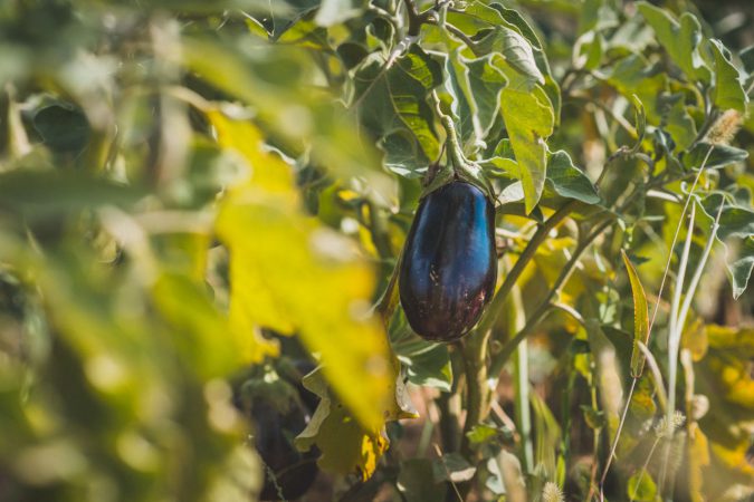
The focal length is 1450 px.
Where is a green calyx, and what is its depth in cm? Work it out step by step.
Position in the image: (455, 166)
Edge pixels: (438, 107), (493, 202)
Size in the image = sqrt((493 - 438)**2 + (202 - 107)**2) = 110 px
Physical size ~ 9.1 cm
Depth = focal length * physical size / size in the image = 1450 * 9.1 / 110 = 120.0 cm
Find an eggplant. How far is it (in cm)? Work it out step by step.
Position in the image: (449, 262)
Edge pixels: (436, 340), (461, 181)
Size in the image = sqrt((461 - 436)**2 + (340 - 181)**2) = 161 px
Physical size ~ 13.3 cm
Depth = focal length * physical size / size in the image = 1450 * 13.3 / 161 = 119.8 cm
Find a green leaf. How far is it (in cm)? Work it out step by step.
Position in the image: (400, 100)
Edge pixels: (375, 52), (423, 166)
Size in the image = sqrt((423 - 375)**2 + (166 - 52)**2) = 124 px
Physical size ~ 11.2 cm
Depth = focal length * physical size / size in the image = 1450 * 11.2 / 124 = 131.0 cm
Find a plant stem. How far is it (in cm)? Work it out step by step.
Position in the image: (675, 337)
Edge pixels: (661, 489), (693, 205)
Size in the image = sqrt((693 - 661)**2 + (489 - 205)**2) = 286 px
Physical size ~ 23.0 cm
Depth = focal length * physical size / size in the image = 1450 * 23.0 / 286 = 116.6 cm
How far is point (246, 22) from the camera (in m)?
1.309
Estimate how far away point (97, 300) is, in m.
0.799
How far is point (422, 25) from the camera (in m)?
1.298
